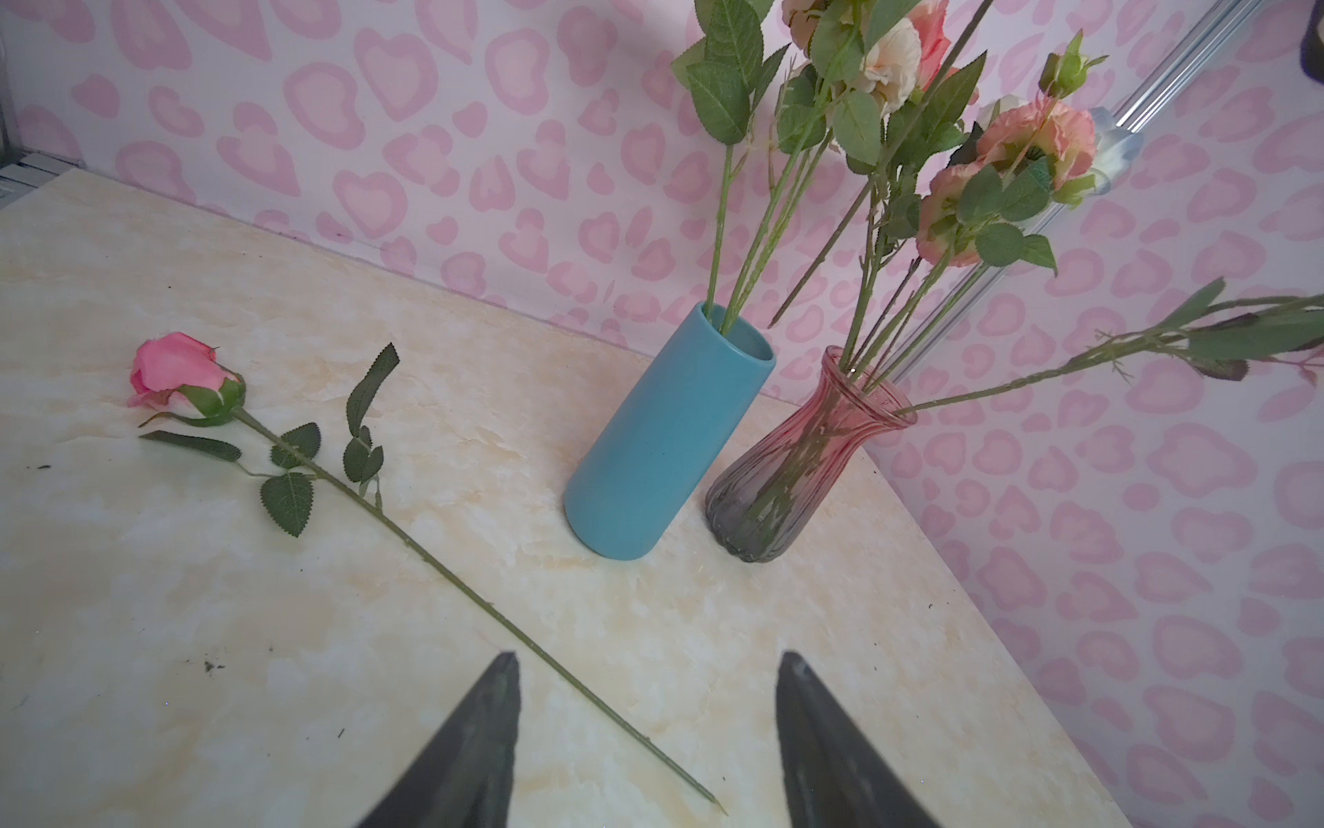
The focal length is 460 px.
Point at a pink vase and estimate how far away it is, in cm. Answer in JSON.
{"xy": [765, 495], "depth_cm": 46.6}
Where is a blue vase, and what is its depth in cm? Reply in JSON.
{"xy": [641, 470], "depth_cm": 36.0}
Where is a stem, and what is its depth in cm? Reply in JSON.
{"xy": [241, 415], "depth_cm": 32.3}
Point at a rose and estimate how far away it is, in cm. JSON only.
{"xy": [176, 366], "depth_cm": 29.9}
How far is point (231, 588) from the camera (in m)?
0.270
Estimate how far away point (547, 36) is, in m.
0.479
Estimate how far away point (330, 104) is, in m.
0.468
